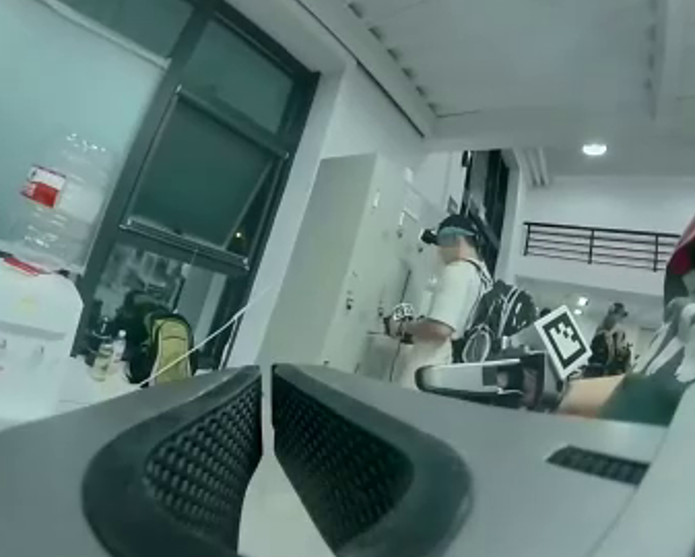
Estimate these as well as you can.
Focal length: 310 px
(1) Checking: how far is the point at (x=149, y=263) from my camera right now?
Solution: 158.0 cm, roughly.
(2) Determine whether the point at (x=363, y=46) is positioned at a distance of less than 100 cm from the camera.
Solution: no
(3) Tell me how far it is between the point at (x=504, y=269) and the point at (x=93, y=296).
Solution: About 731.1 cm, straight-line.
